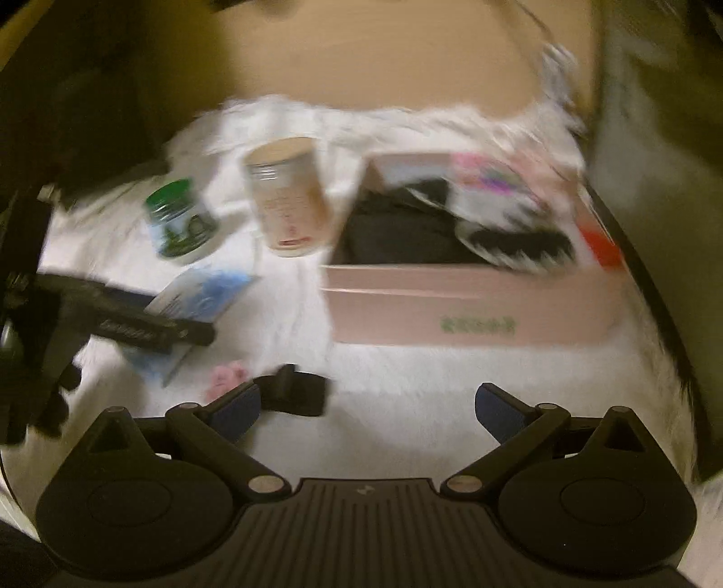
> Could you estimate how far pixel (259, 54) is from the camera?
0.367 m
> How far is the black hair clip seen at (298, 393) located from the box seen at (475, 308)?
0.124 m
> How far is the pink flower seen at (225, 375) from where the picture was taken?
0.232 m
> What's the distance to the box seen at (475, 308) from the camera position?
0.200 m
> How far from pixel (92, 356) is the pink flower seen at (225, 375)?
0.190 m
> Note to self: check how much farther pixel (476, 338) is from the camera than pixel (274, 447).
0.029 m
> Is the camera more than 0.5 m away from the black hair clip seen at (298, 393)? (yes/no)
No
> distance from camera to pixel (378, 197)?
0.237 m
